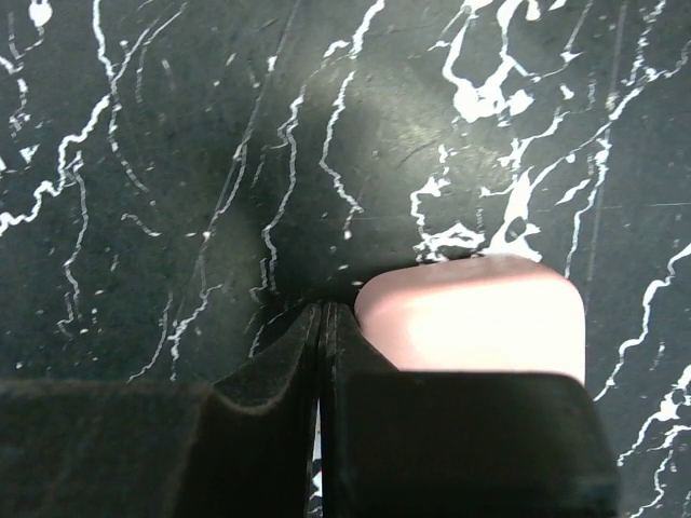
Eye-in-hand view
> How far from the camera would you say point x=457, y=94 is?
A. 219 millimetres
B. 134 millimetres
B
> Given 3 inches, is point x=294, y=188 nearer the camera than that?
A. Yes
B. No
B
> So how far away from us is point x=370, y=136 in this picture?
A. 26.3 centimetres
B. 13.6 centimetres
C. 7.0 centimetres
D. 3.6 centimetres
B
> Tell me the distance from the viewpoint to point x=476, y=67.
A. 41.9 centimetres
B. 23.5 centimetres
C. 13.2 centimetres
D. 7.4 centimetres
C
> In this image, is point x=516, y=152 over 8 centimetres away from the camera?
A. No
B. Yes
B
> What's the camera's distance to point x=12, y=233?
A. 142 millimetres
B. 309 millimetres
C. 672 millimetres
A
